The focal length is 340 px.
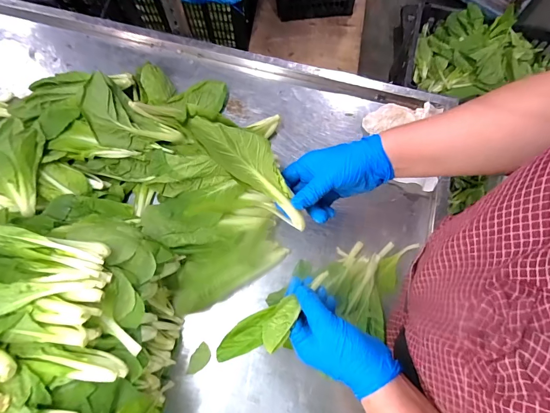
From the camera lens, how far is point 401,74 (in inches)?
46.96

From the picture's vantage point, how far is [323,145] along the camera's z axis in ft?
1.967

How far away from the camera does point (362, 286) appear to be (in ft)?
1.674

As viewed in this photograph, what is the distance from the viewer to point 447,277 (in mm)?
318

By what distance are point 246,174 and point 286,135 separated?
22.3cm

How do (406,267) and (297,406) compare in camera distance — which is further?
(406,267)

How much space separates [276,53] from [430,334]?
134.1 centimetres

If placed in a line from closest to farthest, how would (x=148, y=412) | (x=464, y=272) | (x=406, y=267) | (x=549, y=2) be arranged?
(x=464, y=272) < (x=148, y=412) < (x=406, y=267) < (x=549, y=2)

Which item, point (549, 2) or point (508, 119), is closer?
point (508, 119)

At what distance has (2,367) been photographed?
0.326 meters

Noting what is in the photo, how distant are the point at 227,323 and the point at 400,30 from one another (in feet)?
4.805

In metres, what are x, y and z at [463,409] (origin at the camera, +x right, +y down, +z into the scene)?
(0.137, 0.148, 0.247)

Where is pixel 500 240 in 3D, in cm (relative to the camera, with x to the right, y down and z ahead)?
(17.4, 2.6, 26.1)

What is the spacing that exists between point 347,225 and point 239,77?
1.092 feet

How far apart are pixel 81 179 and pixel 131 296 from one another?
0.220 metres

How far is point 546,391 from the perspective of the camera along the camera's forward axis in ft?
0.616

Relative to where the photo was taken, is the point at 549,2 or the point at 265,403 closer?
the point at 265,403

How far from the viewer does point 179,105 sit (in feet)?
1.911

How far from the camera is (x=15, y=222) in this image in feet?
1.467

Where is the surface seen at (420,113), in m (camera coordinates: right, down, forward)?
(0.249, -0.158, 0.579)

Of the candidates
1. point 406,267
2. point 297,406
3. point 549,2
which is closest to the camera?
point 297,406

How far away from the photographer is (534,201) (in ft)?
0.780

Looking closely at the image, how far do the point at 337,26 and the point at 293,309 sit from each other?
1.340 meters
